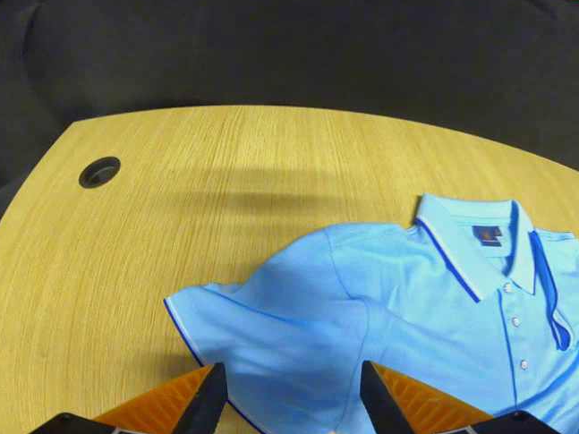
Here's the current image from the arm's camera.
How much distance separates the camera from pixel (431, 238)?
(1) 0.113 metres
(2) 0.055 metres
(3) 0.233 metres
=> 3
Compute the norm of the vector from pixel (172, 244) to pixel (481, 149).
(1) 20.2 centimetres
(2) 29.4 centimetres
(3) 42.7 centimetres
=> 3
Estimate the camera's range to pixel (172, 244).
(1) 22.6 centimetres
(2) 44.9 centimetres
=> 1
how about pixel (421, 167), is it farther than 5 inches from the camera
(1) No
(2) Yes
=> 2
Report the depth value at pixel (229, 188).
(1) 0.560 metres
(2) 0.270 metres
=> 2
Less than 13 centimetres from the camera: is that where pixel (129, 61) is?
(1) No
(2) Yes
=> 1
